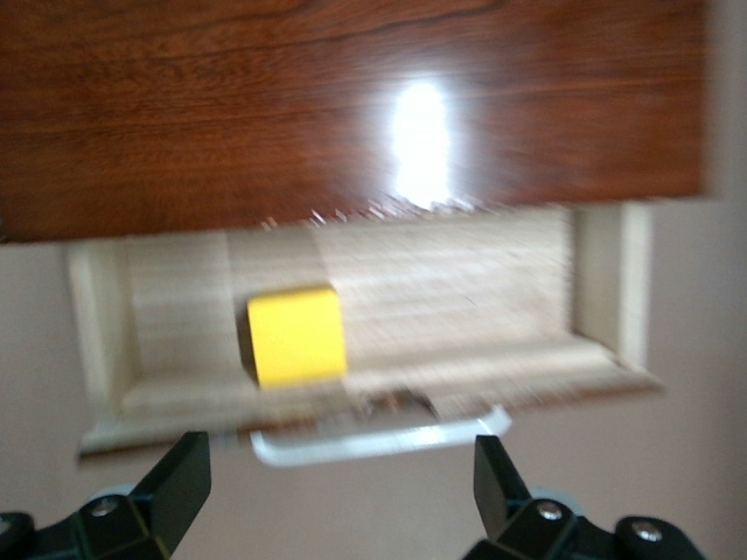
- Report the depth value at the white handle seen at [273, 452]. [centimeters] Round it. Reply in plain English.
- The depth of the white handle seen at [273, 452] is 28cm.
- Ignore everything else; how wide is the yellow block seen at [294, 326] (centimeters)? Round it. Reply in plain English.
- The true width of the yellow block seen at [294, 326] is 5cm.
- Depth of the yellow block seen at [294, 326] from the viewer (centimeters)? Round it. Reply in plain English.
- The range from the camera to the yellow block seen at [294, 326] is 27cm.
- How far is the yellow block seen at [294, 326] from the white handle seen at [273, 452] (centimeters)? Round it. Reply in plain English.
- Going straight from the yellow block seen at [294, 326] to the white handle seen at [273, 452] covers 8cm.
